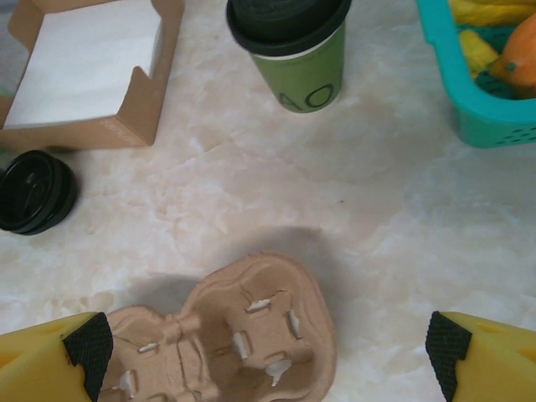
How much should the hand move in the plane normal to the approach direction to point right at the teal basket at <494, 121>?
Right 11.7 cm, then up 3.8 cm
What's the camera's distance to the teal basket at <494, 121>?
Approximately 16.8 cm
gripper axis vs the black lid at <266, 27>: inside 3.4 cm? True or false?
False
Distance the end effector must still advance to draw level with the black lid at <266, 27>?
Approximately 17.1 cm
